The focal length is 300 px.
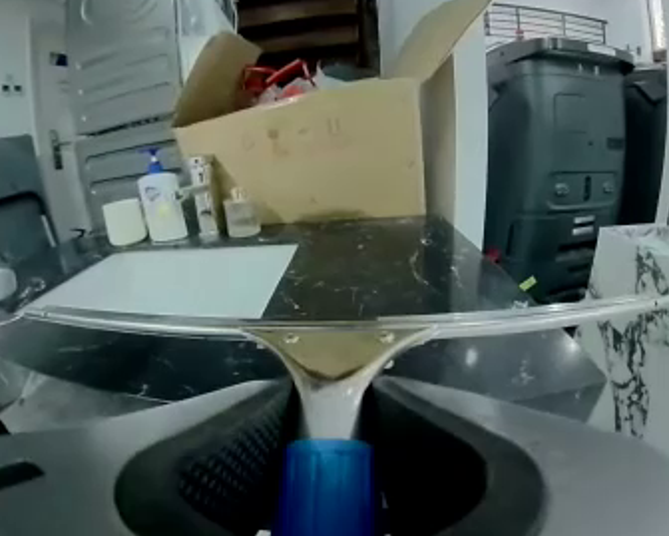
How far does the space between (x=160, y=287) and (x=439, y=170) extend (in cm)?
84.4

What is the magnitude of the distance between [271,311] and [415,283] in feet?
0.567

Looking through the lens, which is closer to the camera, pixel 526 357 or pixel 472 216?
pixel 526 357

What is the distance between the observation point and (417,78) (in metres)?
0.494

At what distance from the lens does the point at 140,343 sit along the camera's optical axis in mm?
250

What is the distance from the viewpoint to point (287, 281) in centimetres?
39.9

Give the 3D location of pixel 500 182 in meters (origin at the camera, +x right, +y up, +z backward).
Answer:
(0.610, 0.300, -0.987)

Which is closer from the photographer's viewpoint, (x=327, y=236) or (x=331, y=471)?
(x=331, y=471)

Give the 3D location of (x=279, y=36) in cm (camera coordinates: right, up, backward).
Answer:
(-43.1, 179.6, -191.9)

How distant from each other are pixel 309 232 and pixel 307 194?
0.093m

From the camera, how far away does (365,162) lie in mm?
587

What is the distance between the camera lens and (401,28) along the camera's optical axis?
3.984ft

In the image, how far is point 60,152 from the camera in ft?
6.263

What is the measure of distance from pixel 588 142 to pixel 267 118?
1085mm

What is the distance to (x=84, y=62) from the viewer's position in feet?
2.366

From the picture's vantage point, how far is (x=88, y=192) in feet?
3.039

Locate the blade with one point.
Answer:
(327, 319)

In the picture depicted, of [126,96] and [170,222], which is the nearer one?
[170,222]
